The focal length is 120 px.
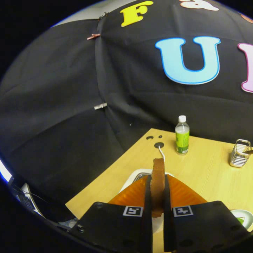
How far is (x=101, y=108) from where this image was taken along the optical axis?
0.839 meters

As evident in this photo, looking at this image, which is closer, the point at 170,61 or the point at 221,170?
the point at 221,170

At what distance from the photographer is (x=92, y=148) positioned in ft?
2.666

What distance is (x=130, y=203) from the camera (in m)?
0.079

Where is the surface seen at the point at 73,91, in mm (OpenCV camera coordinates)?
(-365, -260, 677)

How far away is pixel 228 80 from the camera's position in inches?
12.71

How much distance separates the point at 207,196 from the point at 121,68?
0.891 m

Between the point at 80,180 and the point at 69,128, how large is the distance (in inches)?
17.27

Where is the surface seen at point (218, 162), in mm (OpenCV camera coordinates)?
(381, 182, 350)

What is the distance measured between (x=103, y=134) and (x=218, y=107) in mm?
784

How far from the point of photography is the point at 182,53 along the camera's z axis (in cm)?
40.1

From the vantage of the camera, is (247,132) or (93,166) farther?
(93,166)

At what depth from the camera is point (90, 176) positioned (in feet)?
2.610

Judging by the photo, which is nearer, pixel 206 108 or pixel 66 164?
pixel 206 108

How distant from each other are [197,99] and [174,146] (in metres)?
0.308

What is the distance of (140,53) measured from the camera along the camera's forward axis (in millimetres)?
543

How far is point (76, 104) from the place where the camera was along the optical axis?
2.323ft

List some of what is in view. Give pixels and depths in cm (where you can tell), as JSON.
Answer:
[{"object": "white toaster", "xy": [135, 175], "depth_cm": 26.5}, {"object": "white cord", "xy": [160, 150]}, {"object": "wooden table", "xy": [213, 182], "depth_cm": 28.1}, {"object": "green-labelled bottle", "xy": [182, 135], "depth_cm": 43.0}, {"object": "wire holder", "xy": [239, 153]}]
